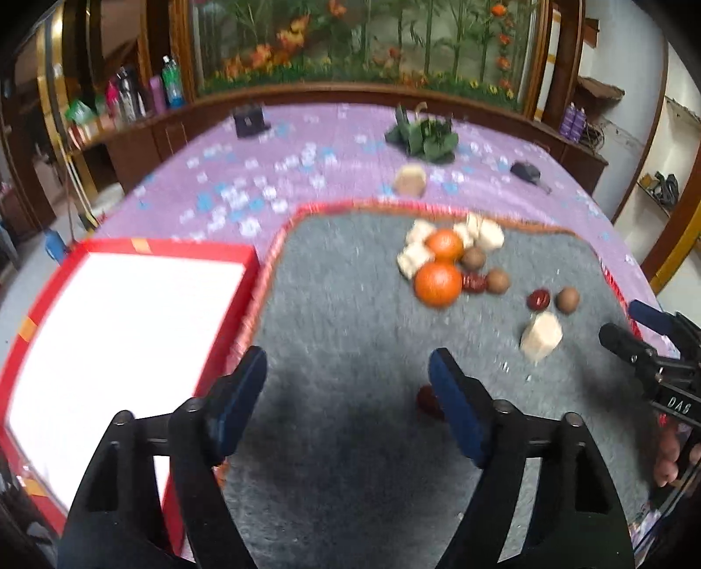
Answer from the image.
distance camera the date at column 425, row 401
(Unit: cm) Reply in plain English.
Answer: The camera sees the date at column 425, row 401 at a depth of 14.3 centimeters.
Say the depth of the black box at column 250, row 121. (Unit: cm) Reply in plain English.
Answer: Seen from the camera, the black box at column 250, row 121 lies at a depth of 42.5 centimeters.
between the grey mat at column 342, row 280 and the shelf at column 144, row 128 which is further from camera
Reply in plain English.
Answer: Out of the grey mat at column 342, row 280 and the shelf at column 144, row 128, the one further from the camera is the shelf.
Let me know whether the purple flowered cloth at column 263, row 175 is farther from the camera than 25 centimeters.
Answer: Yes
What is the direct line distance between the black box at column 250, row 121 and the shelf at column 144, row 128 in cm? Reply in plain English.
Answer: Measured in 3D, the distance from the black box at column 250, row 121 to the shelf at column 144, row 128 is 113.1 centimeters.
